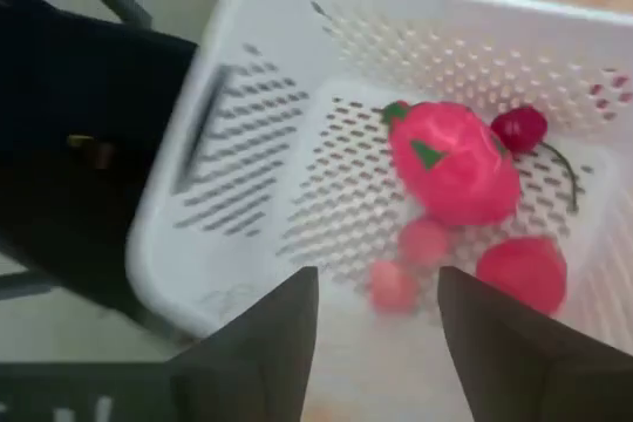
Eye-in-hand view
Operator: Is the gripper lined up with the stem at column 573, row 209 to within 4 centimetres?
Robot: no
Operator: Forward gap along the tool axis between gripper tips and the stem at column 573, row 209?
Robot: 3.2 inches
